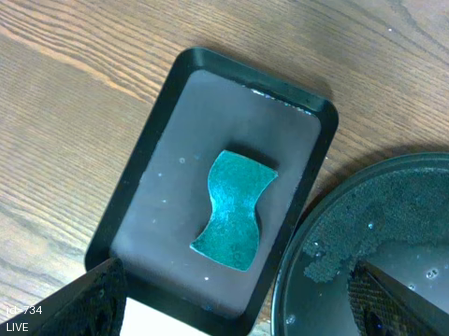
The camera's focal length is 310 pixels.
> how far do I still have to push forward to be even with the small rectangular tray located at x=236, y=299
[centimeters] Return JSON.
{"result_cm": 17.2}
